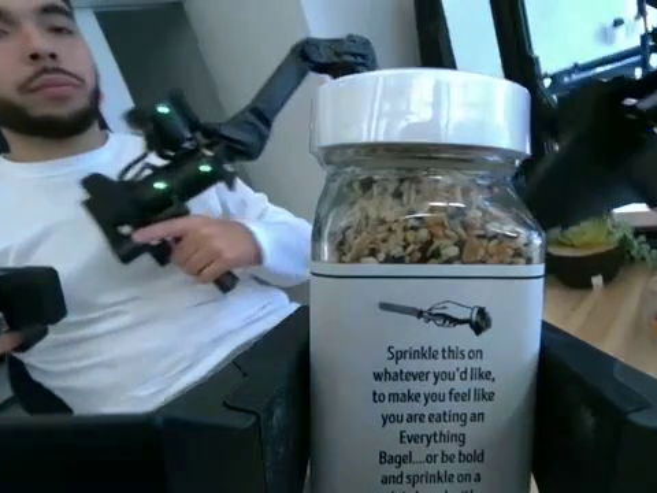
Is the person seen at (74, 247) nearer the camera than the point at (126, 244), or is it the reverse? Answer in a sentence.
Between the person seen at (74, 247) and the point at (126, 244), the lens is nearest to the point at (126, 244).

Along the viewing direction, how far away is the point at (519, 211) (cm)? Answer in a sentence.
The point at (519, 211) sits 7.4 cm from the camera.

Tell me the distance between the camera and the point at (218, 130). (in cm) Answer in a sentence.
From where the picture was taken, the point at (218, 130) is about 54.7 cm away.

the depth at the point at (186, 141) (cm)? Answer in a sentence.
From where the picture was taken, the point at (186, 141) is about 52.4 cm away.

